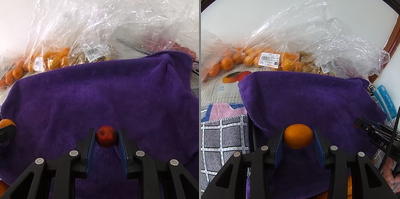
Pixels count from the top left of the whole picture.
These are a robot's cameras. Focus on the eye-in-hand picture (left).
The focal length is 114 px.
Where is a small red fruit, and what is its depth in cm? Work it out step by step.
Position in the image: (106, 139)
Opposite edges: (105, 125), (107, 148)
Size in the image = sqrt((107 - 105)^2 + (148 - 125)^2) = 23 px
Physical size: about 2.4 cm
Depth = focal length * physical size / size in the image = 114 * 2.4 / 23 = 11.9 cm
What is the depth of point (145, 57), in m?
0.179
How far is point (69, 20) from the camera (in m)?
0.210
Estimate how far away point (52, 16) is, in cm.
19.2
